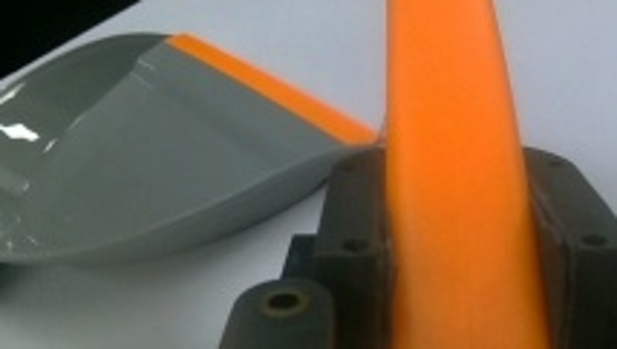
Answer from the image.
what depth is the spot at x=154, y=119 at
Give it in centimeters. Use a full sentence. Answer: Along the camera's viewing axis, the spot at x=154, y=119 is 32.5 centimeters out.
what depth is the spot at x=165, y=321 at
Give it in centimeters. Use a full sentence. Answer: Along the camera's viewing axis, the spot at x=165, y=321 is 23.1 centimeters out.
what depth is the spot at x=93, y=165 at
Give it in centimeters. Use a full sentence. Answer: Along the camera's viewing axis, the spot at x=93, y=165 is 31.2 centimeters out.
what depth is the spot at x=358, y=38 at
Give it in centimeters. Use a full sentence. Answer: Along the camera's viewing axis, the spot at x=358, y=38 is 32.9 centimeters out.
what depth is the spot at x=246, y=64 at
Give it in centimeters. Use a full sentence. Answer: Along the camera's viewing axis, the spot at x=246, y=64 is 33.6 centimeters out.
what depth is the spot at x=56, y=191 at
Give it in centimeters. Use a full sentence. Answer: Along the camera's viewing axis, the spot at x=56, y=191 is 30.3 centimeters out.
